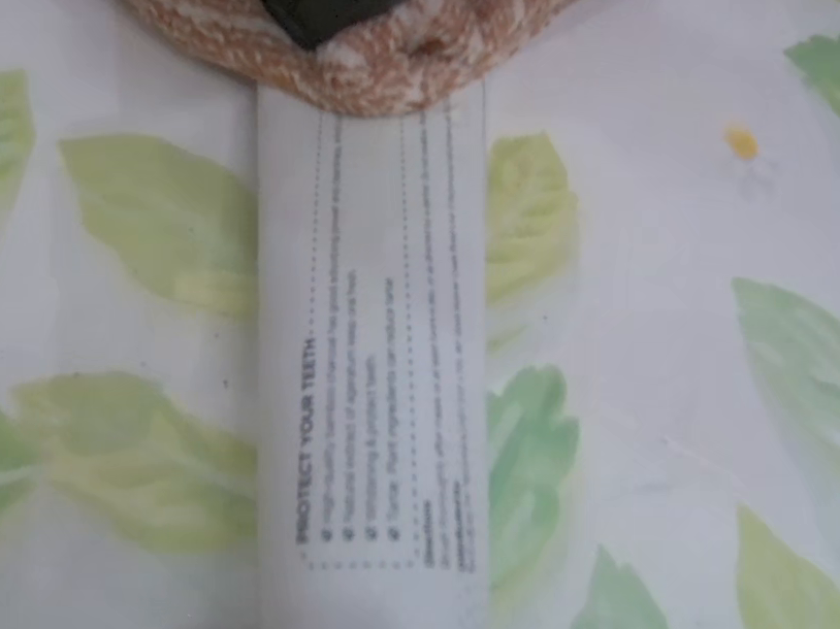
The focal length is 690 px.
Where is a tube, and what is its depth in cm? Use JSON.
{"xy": [372, 190], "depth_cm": 12.2}
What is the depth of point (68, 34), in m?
0.128
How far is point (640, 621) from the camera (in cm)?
11.1
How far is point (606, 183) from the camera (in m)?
0.142
